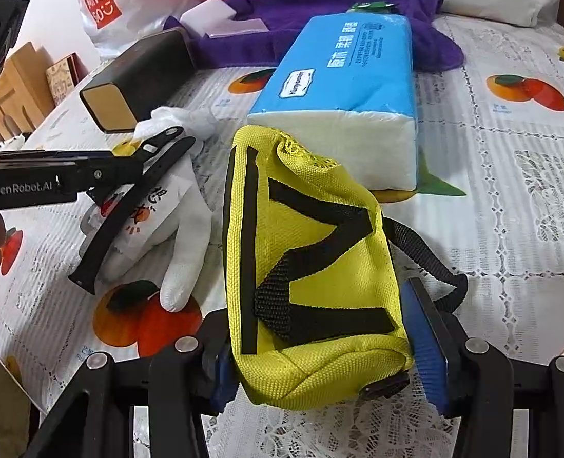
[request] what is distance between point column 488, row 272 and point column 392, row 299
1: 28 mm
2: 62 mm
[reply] 2
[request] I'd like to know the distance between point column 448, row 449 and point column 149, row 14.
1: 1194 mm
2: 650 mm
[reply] 2
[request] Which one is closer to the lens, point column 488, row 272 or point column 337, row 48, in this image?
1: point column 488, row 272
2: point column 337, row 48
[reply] 1
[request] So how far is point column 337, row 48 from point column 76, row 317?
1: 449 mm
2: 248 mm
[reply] 2
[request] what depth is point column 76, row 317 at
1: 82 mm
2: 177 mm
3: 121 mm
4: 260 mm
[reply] 2
